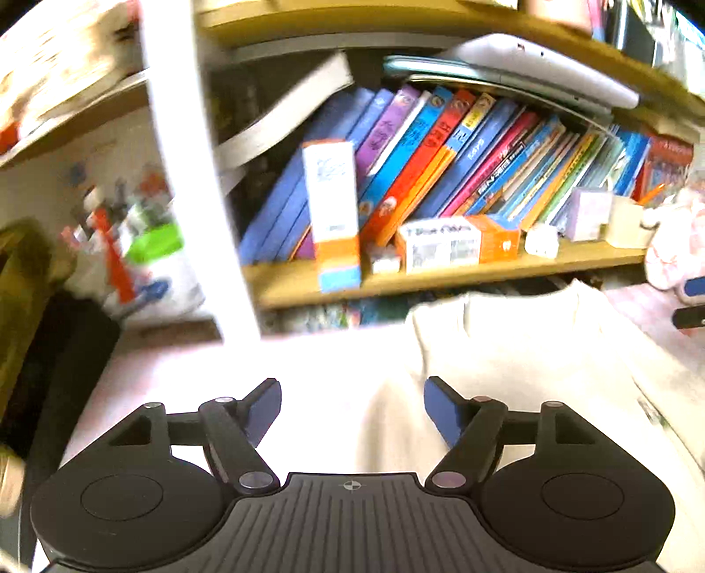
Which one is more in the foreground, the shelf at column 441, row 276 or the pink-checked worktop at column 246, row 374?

pink-checked worktop

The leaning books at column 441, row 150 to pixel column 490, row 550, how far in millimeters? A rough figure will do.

373

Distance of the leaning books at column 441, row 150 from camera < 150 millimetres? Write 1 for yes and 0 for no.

0

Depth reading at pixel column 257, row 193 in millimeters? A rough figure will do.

350

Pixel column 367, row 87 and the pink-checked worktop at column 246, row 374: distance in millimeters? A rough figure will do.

321

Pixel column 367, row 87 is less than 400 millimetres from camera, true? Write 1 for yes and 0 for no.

1

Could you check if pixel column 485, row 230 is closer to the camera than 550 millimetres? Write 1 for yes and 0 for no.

1

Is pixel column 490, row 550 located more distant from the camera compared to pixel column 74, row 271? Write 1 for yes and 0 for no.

0

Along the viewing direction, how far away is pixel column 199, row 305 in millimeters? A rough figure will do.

389

